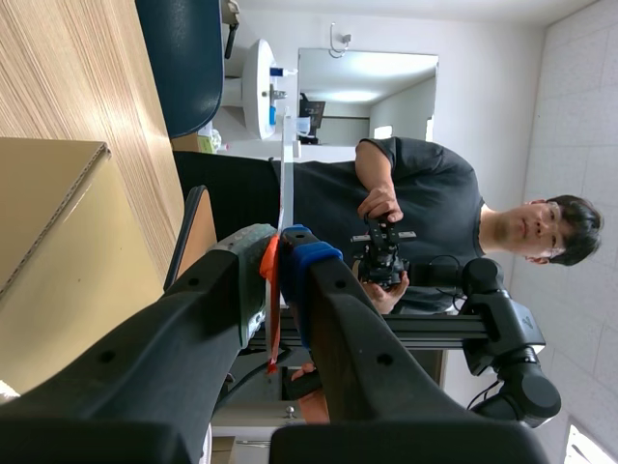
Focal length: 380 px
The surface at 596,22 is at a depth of 205 cm.
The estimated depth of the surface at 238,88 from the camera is 220 cm.
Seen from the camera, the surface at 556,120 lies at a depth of 232 cm.
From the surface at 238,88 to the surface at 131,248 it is 222 cm.
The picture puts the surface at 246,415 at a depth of 256 cm.
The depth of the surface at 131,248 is 18 cm.
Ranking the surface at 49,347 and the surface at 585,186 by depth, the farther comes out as the surface at 585,186.
